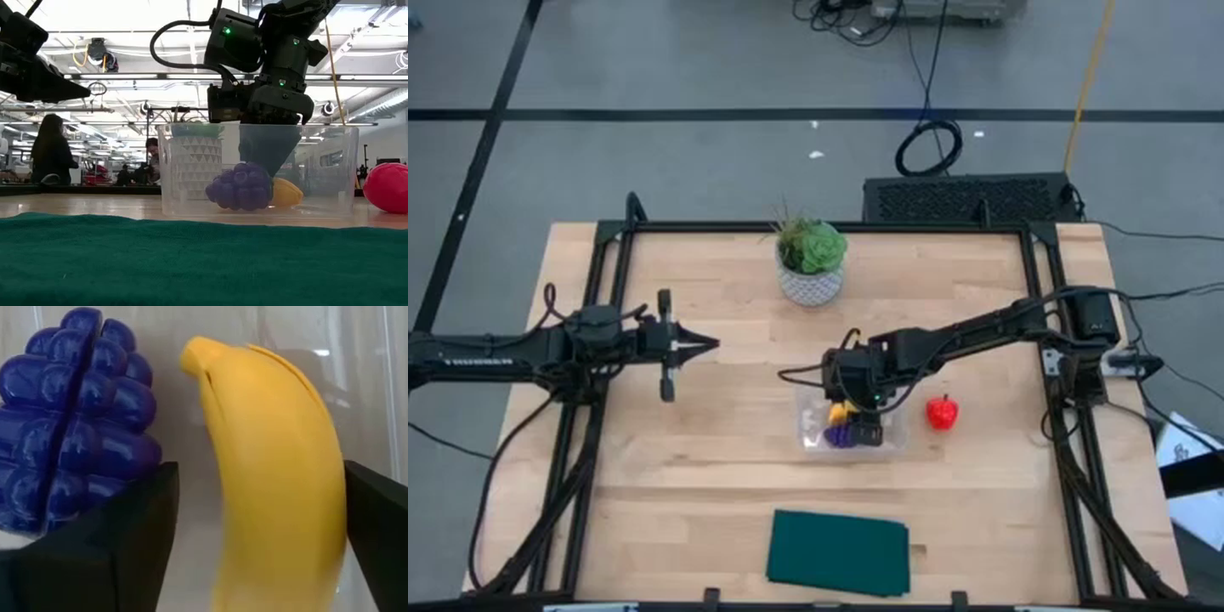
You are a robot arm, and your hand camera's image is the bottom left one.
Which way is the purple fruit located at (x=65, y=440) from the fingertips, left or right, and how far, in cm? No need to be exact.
Left: 5 cm
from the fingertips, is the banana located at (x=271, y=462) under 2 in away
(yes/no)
Yes
